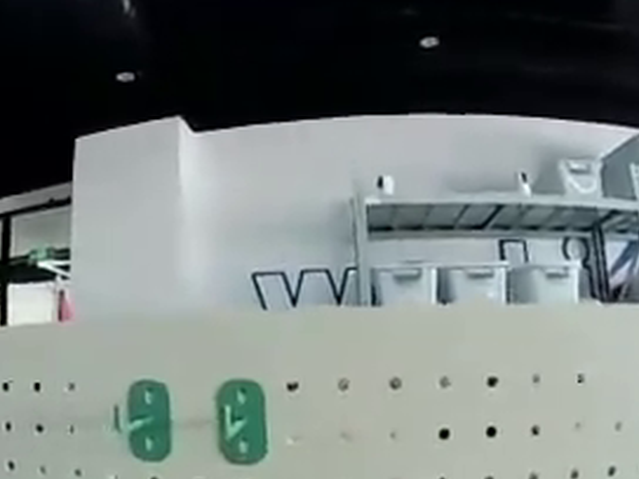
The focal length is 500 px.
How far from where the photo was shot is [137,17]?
2.323 m

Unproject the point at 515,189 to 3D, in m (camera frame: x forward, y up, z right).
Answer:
(2.795, 0.344, 1.162)

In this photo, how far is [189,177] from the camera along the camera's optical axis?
111.65 inches

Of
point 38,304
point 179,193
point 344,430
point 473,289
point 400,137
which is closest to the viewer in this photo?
point 344,430

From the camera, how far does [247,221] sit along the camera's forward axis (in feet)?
9.486

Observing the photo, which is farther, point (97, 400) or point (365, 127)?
point (365, 127)

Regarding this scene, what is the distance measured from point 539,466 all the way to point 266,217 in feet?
8.883

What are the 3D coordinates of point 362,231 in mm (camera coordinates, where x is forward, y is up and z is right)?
(2162, 39, 188)

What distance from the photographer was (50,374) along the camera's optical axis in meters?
0.250

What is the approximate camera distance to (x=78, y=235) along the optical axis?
2.717 m

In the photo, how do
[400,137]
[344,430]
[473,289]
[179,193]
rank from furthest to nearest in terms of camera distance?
[400,137] → [179,193] → [473,289] → [344,430]

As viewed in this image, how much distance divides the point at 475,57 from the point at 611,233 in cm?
128.9

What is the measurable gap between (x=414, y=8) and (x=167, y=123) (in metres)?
1.565

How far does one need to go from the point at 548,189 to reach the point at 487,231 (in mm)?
445

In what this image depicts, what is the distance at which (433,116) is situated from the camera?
2950mm

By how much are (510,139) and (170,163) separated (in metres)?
2.023

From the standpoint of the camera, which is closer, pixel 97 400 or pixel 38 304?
pixel 97 400

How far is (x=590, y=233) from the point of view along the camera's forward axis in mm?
2748

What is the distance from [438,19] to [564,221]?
125.1 centimetres

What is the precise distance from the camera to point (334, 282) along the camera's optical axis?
9.052 feet

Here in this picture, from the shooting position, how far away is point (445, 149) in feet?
9.483

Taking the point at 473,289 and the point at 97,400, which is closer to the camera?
the point at 97,400

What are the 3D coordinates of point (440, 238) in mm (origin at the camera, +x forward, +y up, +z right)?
(2786, 28, 687)
